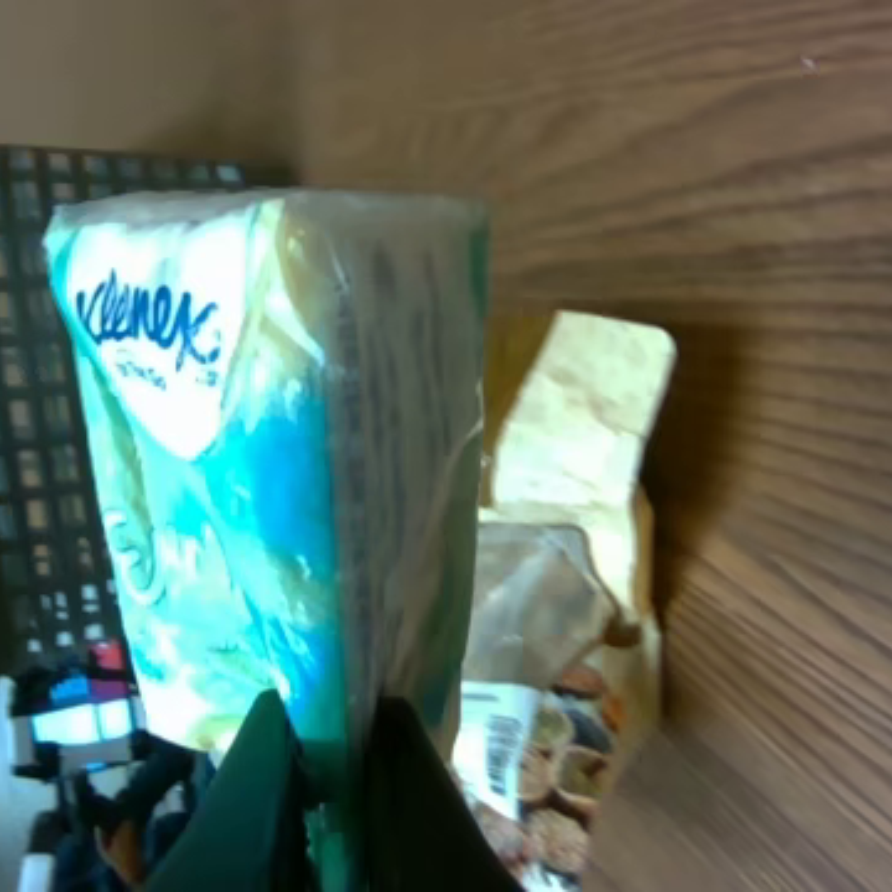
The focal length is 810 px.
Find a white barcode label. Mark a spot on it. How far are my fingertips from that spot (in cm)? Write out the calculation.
Where the fingertips would meet: pixel (355, 737), depth ≈ 9.5 cm
White barcode label: pixel (499, 704), depth ≈ 25.8 cm
Forward = object depth - fingertip depth = 25.8 - 9.5 = 16.3 cm
Right of the fingertips ≈ 4.6 cm
Down from the fingertips ≈ 4.9 cm
Straight-line distance = sqrt(forward^2 + right^2 + down^2) = sqrt(16.3^2 + 4.6^2 + 4.9^2) = 17.6 cm
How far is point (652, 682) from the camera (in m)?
0.265
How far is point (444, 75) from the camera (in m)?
0.360
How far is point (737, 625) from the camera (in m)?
0.234
